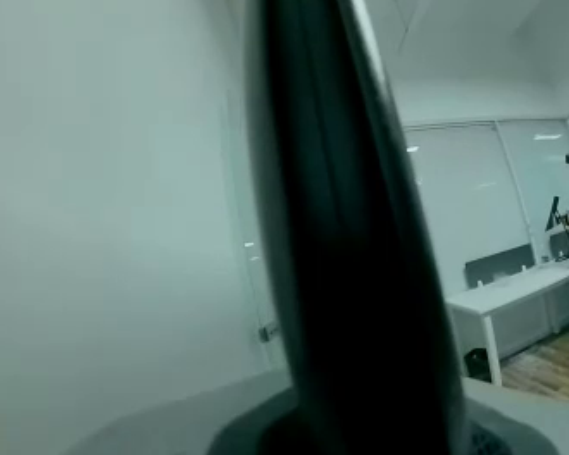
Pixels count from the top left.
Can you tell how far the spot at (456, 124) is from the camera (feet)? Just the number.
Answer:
6.3
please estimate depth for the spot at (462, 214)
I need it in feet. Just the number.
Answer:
6.0
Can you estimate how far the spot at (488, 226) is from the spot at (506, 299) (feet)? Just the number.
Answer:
2.7
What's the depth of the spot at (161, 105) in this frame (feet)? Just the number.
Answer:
2.8
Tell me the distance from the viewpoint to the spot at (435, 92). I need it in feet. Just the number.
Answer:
6.5
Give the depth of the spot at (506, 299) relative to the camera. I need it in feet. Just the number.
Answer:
4.1
